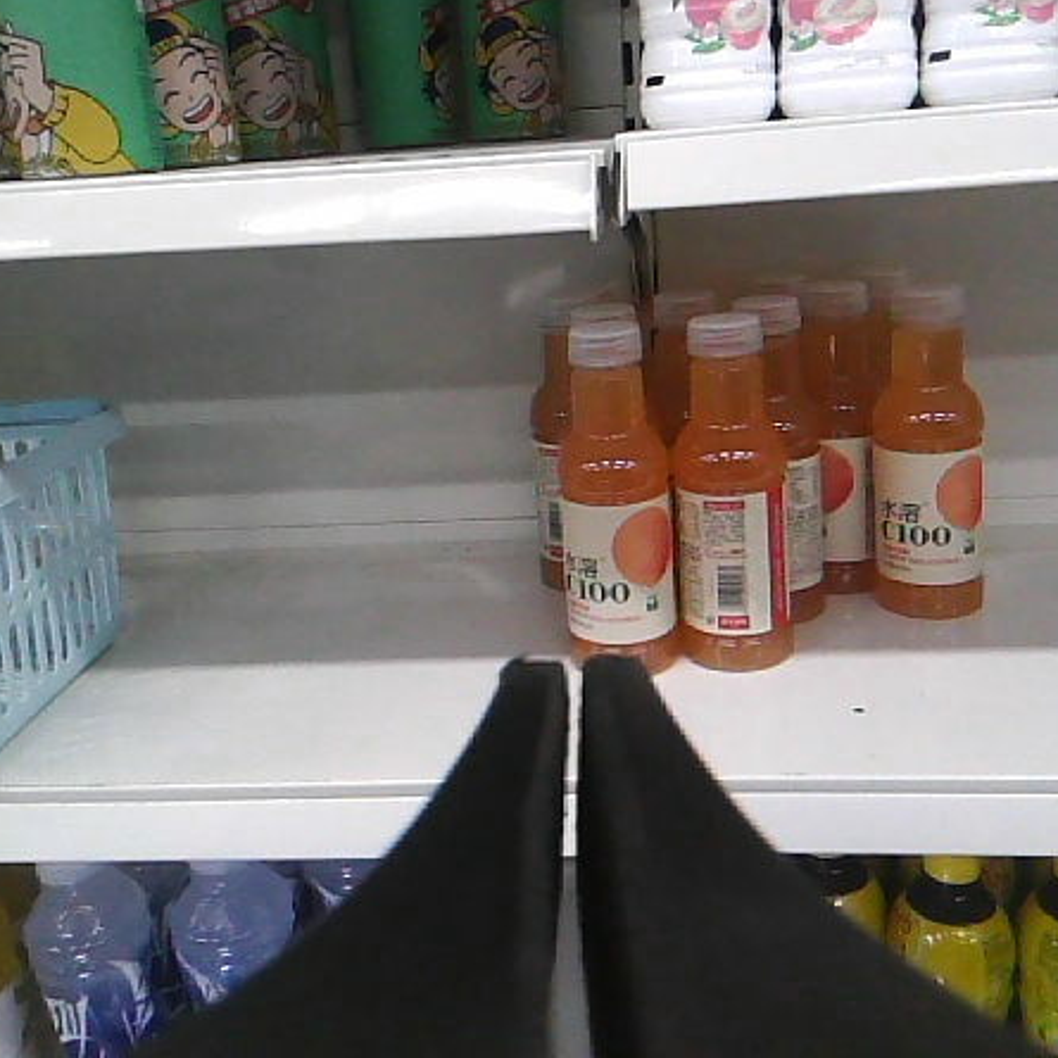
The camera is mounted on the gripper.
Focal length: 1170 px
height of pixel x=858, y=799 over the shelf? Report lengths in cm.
0
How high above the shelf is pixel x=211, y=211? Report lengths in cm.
28
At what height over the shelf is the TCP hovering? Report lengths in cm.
25
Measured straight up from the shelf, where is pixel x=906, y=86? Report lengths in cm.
30
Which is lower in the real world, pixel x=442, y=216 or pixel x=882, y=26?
pixel x=442, y=216
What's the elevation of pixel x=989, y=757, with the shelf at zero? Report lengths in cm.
0
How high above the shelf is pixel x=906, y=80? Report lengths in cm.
31
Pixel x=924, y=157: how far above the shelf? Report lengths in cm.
28
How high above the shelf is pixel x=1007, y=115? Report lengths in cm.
29
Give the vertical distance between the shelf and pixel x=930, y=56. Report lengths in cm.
32
